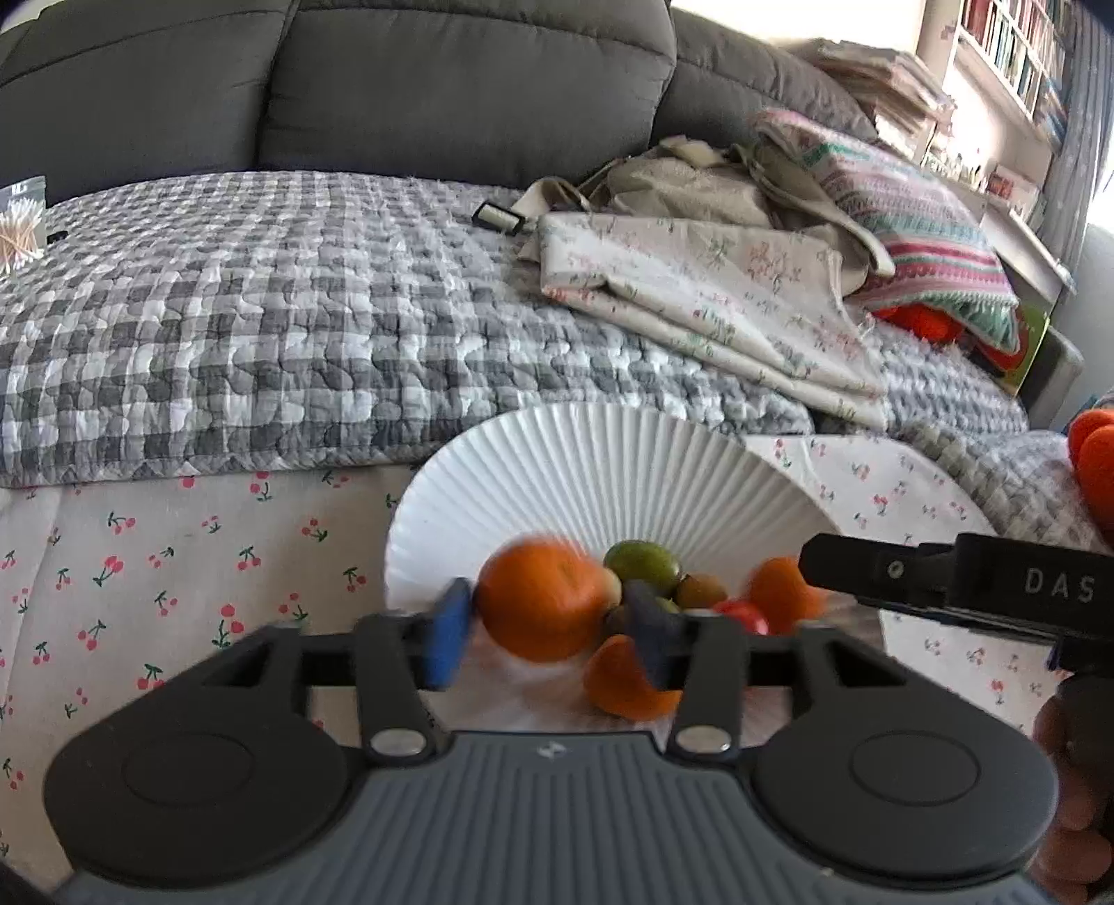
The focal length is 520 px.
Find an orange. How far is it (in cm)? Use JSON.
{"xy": [539, 598], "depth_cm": 13.8}
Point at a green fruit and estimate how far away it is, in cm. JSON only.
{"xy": [632, 560], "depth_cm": 21.8}
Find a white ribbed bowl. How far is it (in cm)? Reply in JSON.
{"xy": [597, 475], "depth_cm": 25.9}
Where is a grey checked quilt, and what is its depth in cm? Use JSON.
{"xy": [234, 321], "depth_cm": 23.6}
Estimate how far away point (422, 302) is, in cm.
29.5
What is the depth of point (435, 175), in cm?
61.0
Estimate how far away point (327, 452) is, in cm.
24.2
